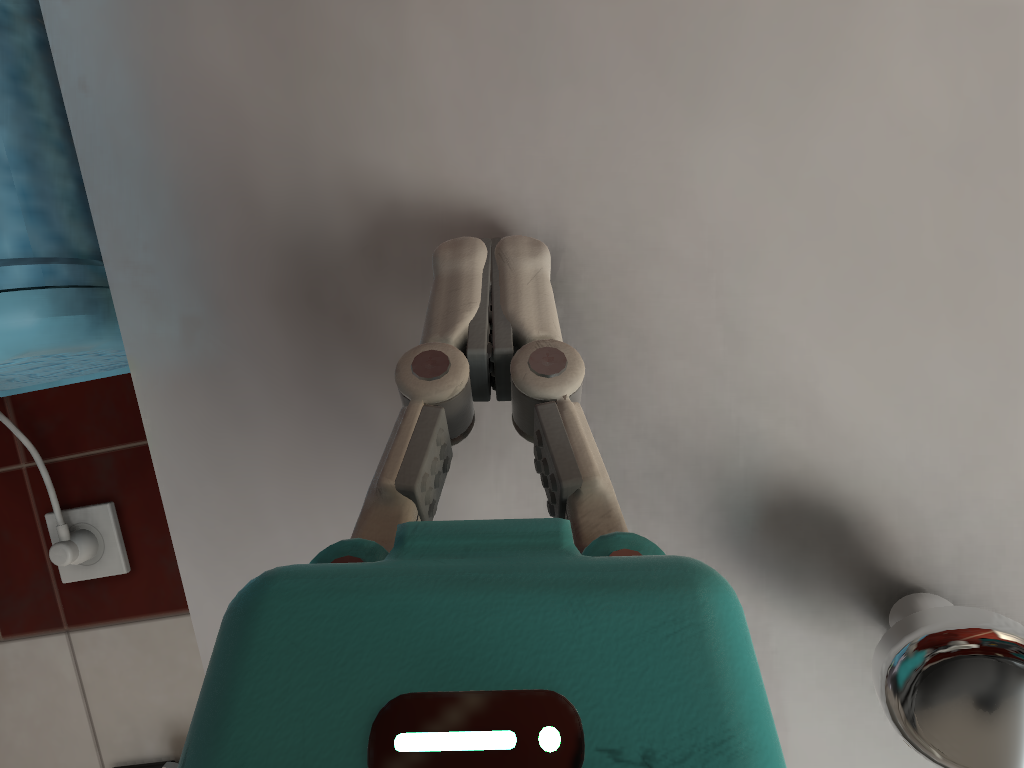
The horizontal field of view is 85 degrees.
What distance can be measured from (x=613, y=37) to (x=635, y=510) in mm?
102

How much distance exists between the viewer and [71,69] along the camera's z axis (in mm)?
225

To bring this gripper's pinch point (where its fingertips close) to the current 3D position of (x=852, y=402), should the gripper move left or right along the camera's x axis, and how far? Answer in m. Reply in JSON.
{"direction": "right", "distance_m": 0.070}

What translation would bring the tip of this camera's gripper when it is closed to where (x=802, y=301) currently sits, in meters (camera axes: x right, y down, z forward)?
(0.061, 0.003, -0.011)

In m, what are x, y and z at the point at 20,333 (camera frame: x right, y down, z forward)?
(-0.218, -0.022, 0.247)

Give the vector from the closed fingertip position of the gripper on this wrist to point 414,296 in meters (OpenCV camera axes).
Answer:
(-0.022, -0.004, 0.029)

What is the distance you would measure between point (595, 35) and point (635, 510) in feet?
0.340

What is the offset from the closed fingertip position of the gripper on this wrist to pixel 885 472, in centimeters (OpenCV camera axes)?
(7.6, 3.6, -1.2)

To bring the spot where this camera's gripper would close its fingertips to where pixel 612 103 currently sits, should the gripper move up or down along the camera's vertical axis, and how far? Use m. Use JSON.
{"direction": "up", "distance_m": 0.040}

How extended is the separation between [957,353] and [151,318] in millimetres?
255

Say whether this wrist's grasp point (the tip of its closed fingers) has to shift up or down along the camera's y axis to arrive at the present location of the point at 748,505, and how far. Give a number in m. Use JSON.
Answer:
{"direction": "down", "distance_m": 0.044}

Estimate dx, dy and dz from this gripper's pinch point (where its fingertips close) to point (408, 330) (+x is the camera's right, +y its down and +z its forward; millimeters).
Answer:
(-24, 4, 31)

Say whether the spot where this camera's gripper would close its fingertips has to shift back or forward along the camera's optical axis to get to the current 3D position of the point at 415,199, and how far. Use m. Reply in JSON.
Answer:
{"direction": "forward", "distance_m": 0.024}

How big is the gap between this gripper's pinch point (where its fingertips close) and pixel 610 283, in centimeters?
2.7

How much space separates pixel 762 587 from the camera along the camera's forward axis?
0.389 feet

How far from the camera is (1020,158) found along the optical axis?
9.2cm

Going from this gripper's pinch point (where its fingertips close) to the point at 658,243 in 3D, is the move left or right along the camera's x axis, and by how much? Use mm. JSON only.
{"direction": "right", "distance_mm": 35}

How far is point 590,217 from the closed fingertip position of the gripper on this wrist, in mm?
28

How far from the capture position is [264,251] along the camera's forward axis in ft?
0.571

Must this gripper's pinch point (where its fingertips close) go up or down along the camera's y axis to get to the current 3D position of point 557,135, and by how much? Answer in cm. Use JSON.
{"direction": "up", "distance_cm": 3.6}
